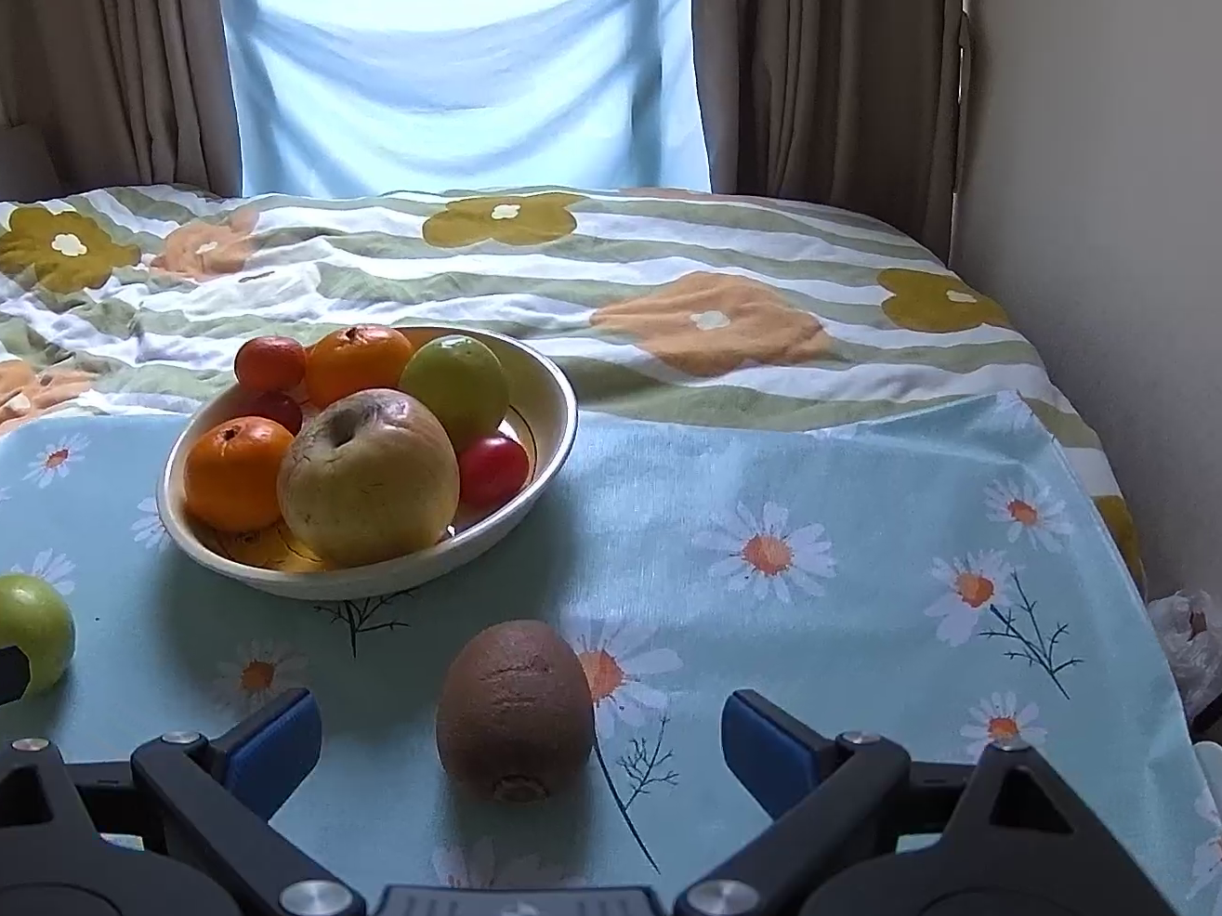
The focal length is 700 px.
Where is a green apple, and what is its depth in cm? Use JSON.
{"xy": [21, 633], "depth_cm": 23.0}
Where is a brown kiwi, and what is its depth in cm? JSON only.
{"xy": [514, 709], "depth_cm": 20.0}
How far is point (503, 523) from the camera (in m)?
0.261
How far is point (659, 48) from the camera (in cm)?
121.7
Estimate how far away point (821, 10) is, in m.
0.959
